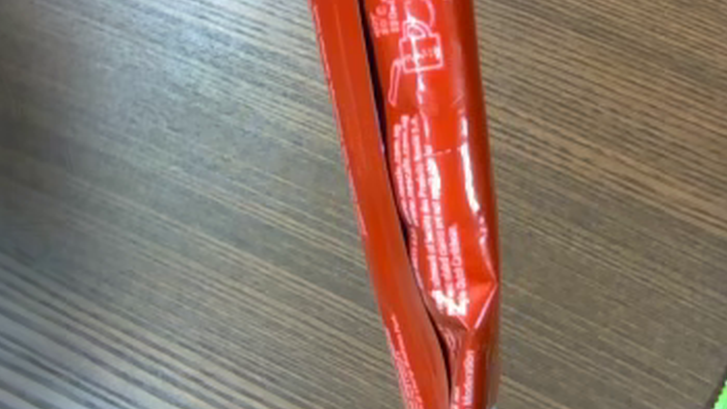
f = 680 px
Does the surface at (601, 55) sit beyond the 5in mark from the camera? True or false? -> true
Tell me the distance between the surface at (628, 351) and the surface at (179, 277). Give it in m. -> 0.182m
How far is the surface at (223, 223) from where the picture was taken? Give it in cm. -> 28.6cm
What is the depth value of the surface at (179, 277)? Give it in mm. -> 290mm
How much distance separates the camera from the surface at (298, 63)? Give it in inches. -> 11.1in
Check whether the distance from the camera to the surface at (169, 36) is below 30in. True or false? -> true
